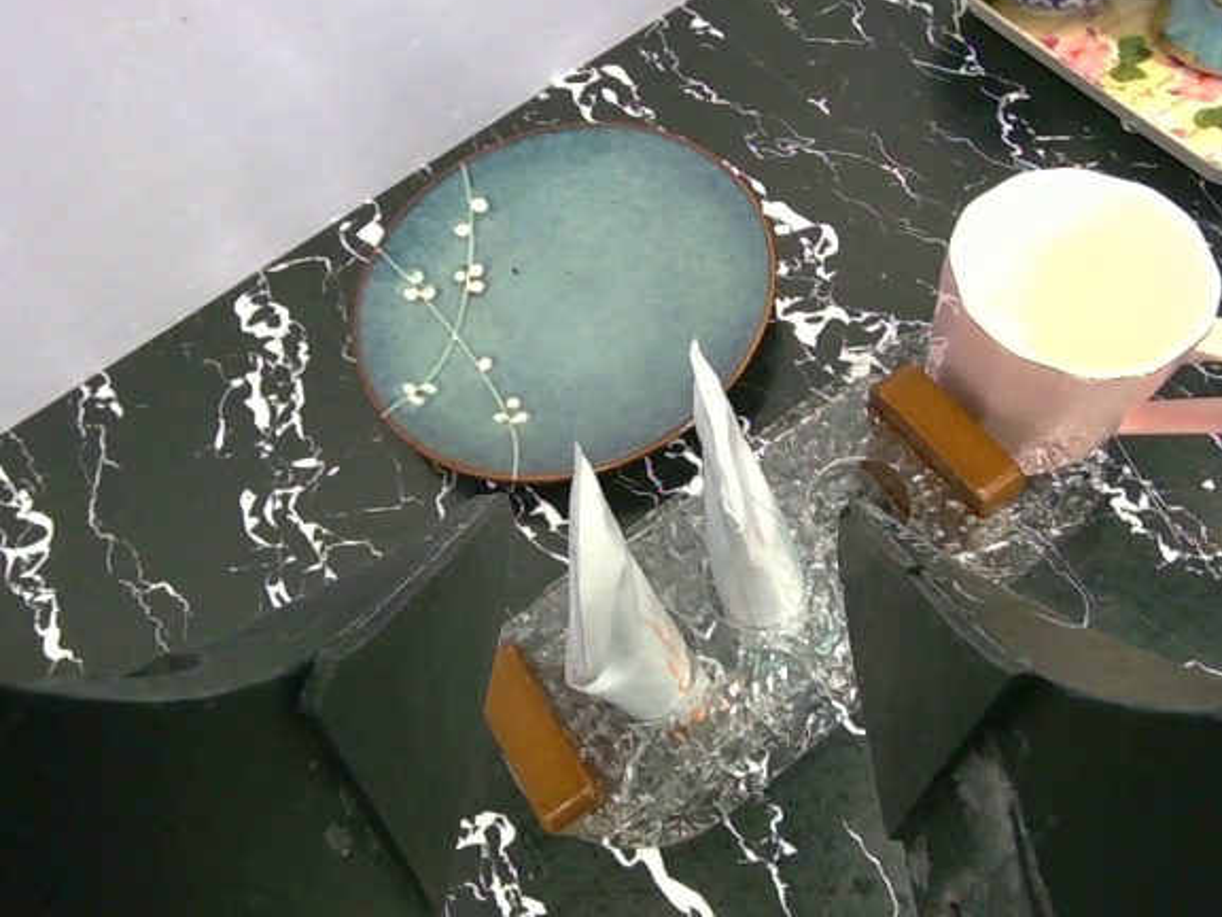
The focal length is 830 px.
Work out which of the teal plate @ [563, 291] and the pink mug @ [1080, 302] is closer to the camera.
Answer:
The pink mug, by the look of it.
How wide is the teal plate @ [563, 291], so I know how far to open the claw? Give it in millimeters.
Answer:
It's about 211mm across.
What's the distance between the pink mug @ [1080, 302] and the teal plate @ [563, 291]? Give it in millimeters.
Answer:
roughly 253mm
